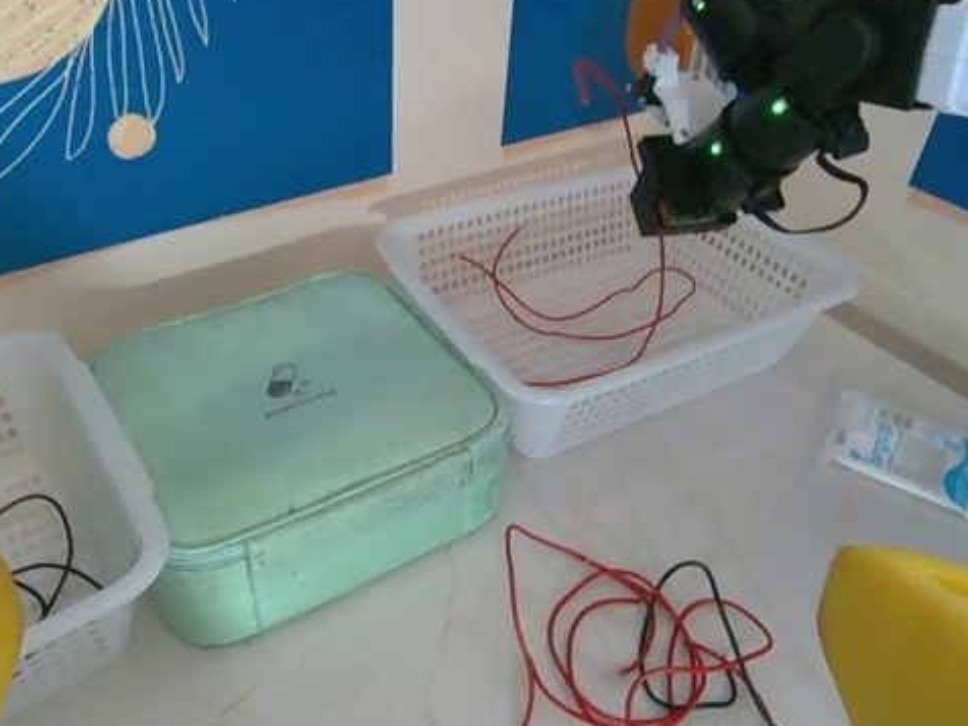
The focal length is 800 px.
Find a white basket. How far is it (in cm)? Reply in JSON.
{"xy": [765, 283], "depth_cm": 73.2}
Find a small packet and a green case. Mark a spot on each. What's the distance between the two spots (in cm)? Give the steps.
Small packet: at (897, 448), depth ≈ 62.9 cm
Green case: at (318, 442), depth ≈ 51.6 cm
Difference across the image ≈ 44.8 cm
Depth difference = 62.9 - 51.6 = 11.3 cm
Straight-line distance = √(difference across the image² + depth difference²) = √(44.8² + 11.3²) = 46.2 cm
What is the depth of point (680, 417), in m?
0.67
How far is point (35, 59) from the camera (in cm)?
54.1
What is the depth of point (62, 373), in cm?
55.0
